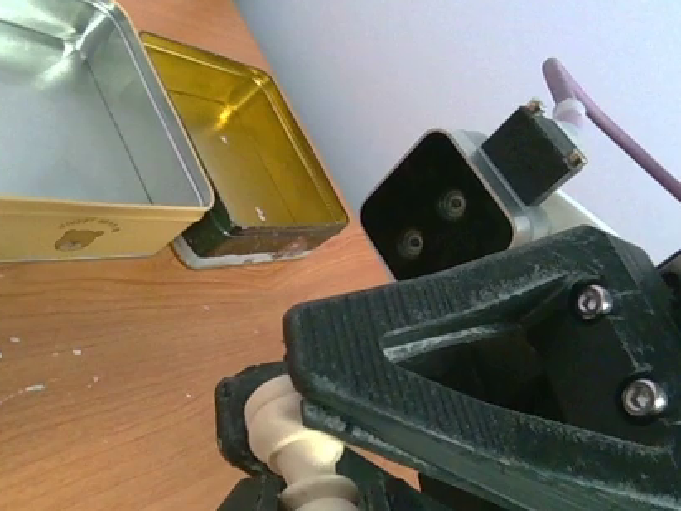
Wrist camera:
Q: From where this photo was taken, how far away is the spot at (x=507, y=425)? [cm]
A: 9.7 centimetres.
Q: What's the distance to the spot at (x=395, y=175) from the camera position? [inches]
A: 7.5 inches.
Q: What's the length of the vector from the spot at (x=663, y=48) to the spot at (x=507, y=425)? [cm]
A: 66.2 centimetres.
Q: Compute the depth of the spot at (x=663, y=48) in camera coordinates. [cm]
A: 64.8 centimetres.
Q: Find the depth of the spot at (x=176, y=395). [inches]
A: 15.0 inches.
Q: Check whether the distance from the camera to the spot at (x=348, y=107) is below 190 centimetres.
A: Yes.
